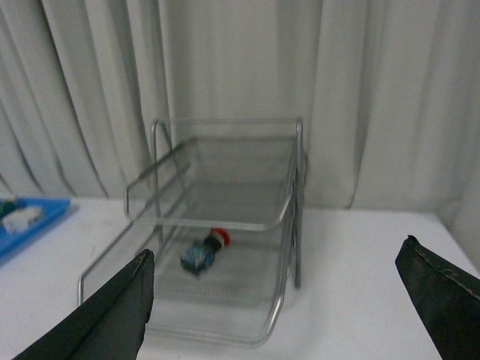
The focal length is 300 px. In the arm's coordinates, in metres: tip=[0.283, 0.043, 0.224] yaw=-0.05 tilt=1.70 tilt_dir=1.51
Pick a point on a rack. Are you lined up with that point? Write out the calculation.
Rack: at (277, 300)
Spot straight below the gripper: below the picture
Error right in the picture ≈ 0.024 m
Error up in the picture ≈ 0.177 m
Picture right, in the arm's axes = (cos(yaw), sin(yaw)) = (cos(-0.05), sin(-0.05)) = (0.999, -0.050)
Picture up, in the arm's axes = (-sin(yaw), cos(yaw)) = (0.050, 0.999)
Move = error right × picture right + error up × picture up = 0.024 × (0.999, -0.050) + 0.177 × (0.050, 0.999) = (0.033, 0.176) m
New position = tip + move = (0.283, 0.043) + (0.033, 0.176) = (0.316, 0.219) m
Length of the move = √(0.033² + 0.176²) = 0.179 m
Lined up (within 0.02 m)? 0.179 ≥ 0.02, so no
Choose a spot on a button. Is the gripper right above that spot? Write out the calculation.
Button: at (220, 236)
Spot straight below the gripper: below the picture
Error right in the picture ≈ -0.050 m
Error up in the picture ≈ 0.315 m
Picture right, in the arm's axes = (cos(yaw), sin(yaw)) = (cos(-0.05), sin(-0.05)) = (0.999, -0.050)
Picture up, in the arm's axes = (-sin(yaw), cos(yaw)) = (0.050, 0.999)
Move = error right × picture right + error up × picture up = -0.050 × (0.999, -0.050) + 0.315 × (0.050, 0.999) = (-0.034, 0.317) m
New position = tip + move = (0.283, 0.043) + (-0.034, 0.317) = (0.249, 0.360) m
Length of the move = √((-0.034)² + 0.317²) = 0.319 m
Lined up (within 0.02 m)? 0.319 ≥ 0.02, so no
